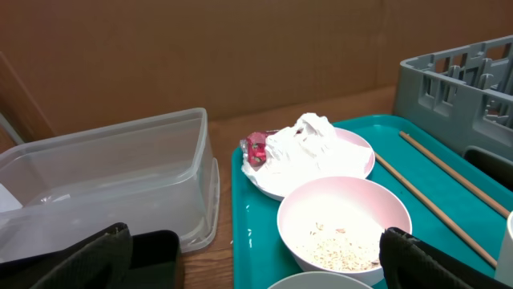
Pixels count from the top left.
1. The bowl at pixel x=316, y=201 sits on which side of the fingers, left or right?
right
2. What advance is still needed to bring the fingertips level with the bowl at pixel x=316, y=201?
Around 16.2 cm to go.
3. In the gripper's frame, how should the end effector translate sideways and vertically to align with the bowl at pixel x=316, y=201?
Move 6.6 cm to the right and 11.1 cm down.
